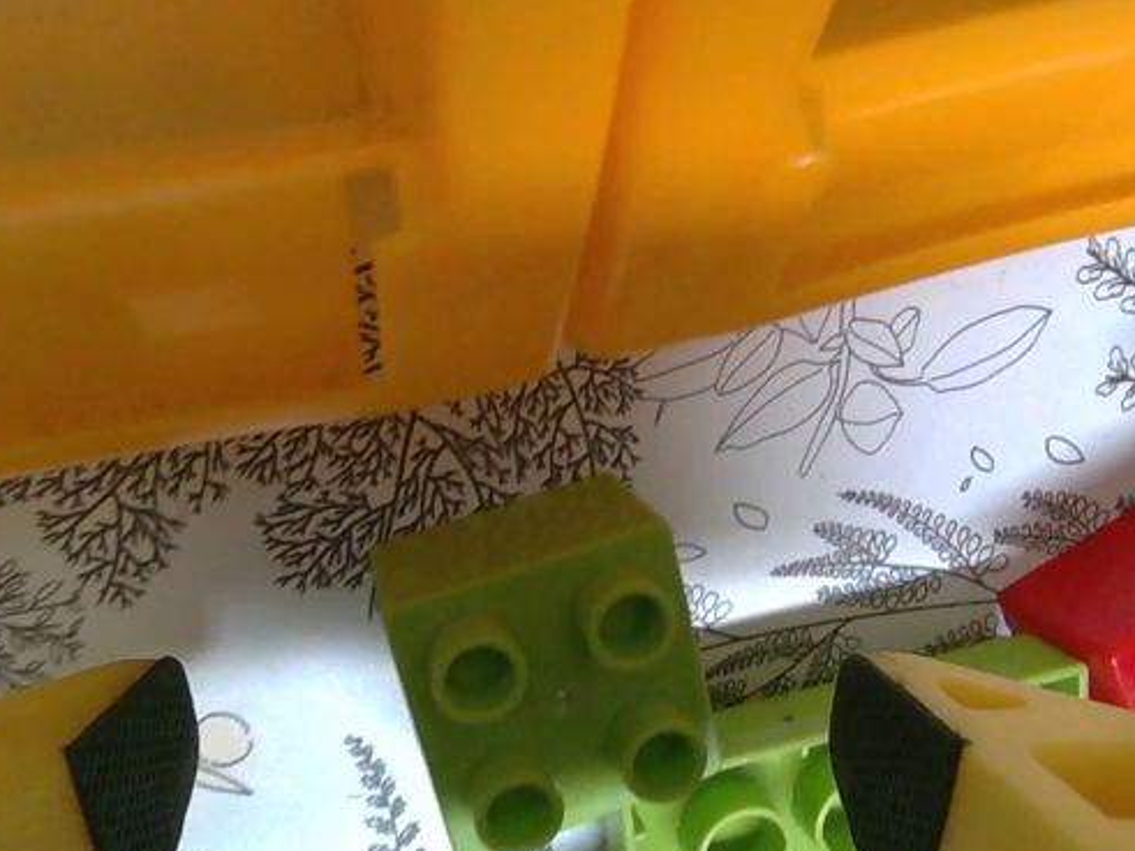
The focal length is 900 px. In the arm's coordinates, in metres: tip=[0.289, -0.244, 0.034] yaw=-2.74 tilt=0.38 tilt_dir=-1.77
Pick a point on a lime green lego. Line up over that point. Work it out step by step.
Lime green lego: at (537, 611)
Spot straight below the gripper: (513, 698)
Gap right in the image ≈ 0.003 m
Gap up in the image ≈ 0.010 m
Image right, in the arm's axes = (cos(yaw), sin(yaw)) = (cos(-2.74), sin(-2.74)) = (-0.920, -0.391)
Image up, in the arm's axes = (-sin(yaw), cos(yaw)) = (0.391, -0.920)
Move = gap right · image right + gap up · image up = 0.003 · (-0.920, -0.391) + 0.010 · (0.391, -0.920) = (0.001, -0.010) m
Target = tip + move = (0.289, -0.244) + (0.001, -0.010) = (0.290, -0.254) m
Length of the move = √(0.001² + (-0.010)²) = 0.010 m
Lined up already (within 0.02 m)? 0.010 < 0.02, so yes
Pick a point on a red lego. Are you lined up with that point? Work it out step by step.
Red lego: at (1131, 600)
Spot straight below the gripper: (513, 698)
Gap right in the image ≈ 0.084 m
Gap up in the image ≈ 0.000 m
Image right, in the arm's axes = (cos(yaw), sin(yaw)) = (cos(-2.74), sin(-2.74)) = (-0.920, -0.391)
Image up, in the arm's axes = (-sin(yaw), cos(yaw)) = (0.391, -0.920)
Move = gap right · image right + gap up · image up = 0.084 · (-0.920, -0.391) + 0.000 · (0.391, -0.920) = (-0.077, -0.033) m
Target = tip + move = (0.289, -0.244) + (-0.077, -0.033) = (0.212, -0.277) m
Length of the move = √((-0.077)² + (-0.033)²) = 0.084 m
Lined up (within 0.02 m)? 0.084 ≥ 0.02, so no
